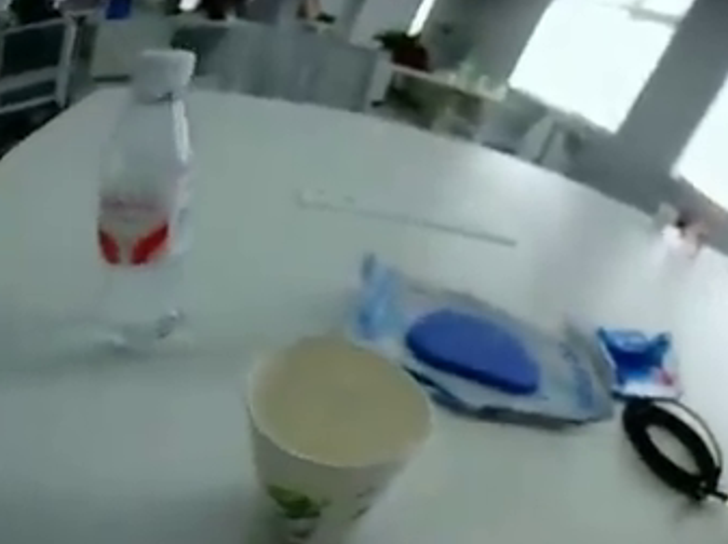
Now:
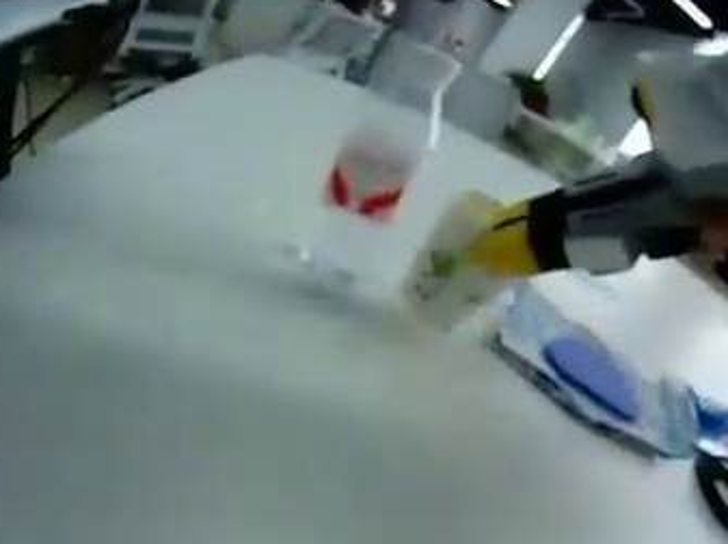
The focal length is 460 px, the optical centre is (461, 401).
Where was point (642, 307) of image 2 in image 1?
[538, 244]
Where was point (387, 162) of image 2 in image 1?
[138, 202]
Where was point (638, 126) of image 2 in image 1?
[522, 58]
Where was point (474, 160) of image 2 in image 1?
[342, 140]
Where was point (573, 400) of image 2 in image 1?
[449, 390]
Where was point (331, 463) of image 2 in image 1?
out of view
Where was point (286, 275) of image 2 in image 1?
[101, 347]
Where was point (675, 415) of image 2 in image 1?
[585, 367]
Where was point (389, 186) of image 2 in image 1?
[153, 225]
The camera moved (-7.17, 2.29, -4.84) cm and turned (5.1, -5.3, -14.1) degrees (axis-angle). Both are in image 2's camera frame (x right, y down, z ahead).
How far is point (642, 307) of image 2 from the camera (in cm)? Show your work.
In image 1: (538, 244)
Lens distortion: too large to triangulate
Depth ~ 68.5 cm
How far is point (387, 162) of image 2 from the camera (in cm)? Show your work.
In image 1: (138, 202)
Lens distortion: too large to triangulate
Depth ~ 24.4 cm
